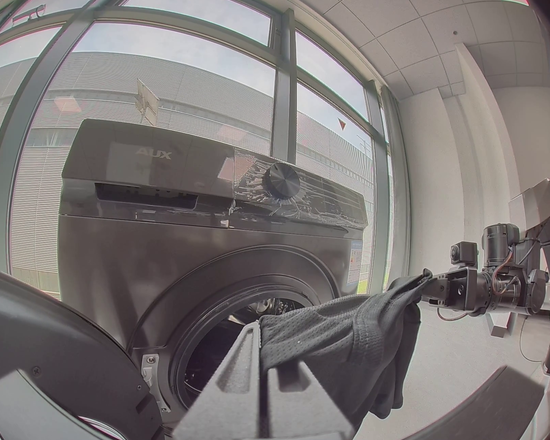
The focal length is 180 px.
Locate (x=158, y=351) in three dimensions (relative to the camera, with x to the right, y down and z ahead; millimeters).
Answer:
(-160, 184, 176)

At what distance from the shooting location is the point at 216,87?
919mm

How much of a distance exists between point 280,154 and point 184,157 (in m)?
0.908

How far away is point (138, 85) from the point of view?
0.654m

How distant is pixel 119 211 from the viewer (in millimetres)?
161

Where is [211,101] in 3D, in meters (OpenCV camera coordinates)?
(-0.359, -0.713, 0.902)

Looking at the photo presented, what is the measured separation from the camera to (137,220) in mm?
173

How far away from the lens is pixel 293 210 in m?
0.304

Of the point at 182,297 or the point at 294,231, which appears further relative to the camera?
the point at 294,231

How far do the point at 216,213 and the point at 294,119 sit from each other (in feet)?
3.511

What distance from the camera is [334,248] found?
1.261ft

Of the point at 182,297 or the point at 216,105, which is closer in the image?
the point at 182,297

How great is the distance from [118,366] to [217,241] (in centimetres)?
18.9

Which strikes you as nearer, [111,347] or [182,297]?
[111,347]

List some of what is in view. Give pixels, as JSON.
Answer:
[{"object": "cloth", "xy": [334, 331]}]

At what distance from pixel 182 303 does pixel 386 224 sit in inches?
83.68

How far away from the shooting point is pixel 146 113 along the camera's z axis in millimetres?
694

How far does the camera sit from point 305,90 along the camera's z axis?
1211 mm
